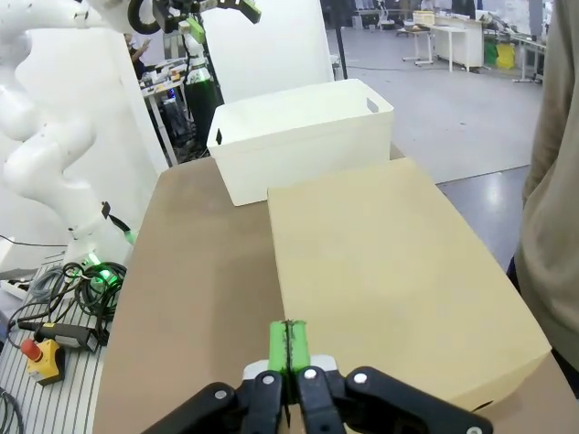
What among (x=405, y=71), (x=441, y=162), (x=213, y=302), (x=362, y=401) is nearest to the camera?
(x=362, y=401)

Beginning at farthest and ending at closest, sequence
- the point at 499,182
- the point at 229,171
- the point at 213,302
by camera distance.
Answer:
the point at 499,182 → the point at 229,171 → the point at 213,302

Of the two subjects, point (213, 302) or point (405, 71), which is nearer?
point (213, 302)

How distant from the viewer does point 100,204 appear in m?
0.718

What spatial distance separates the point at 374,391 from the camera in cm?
9.0

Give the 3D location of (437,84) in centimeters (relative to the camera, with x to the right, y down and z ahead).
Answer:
(202.7, -181.9, 402.7)

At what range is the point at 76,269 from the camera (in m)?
0.686

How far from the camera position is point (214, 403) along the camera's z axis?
87 millimetres

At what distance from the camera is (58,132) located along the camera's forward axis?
23.18 inches

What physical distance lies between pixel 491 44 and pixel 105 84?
16.937 ft

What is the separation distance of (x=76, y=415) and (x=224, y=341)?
0.392 metres

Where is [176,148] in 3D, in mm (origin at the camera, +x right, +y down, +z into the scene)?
(-1178, -712, 3295)

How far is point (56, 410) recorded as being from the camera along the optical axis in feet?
1.555

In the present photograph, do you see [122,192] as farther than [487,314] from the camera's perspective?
Yes

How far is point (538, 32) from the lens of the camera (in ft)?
10.563

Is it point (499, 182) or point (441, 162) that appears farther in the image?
point (441, 162)

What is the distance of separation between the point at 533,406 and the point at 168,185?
0.843 metres

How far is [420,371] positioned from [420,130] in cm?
311.8

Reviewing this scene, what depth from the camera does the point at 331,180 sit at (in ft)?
1.478

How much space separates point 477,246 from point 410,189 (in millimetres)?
124

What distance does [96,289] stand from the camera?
67.6cm

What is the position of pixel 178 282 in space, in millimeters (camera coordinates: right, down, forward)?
(-183, 107, 524)

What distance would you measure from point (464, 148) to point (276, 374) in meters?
2.977
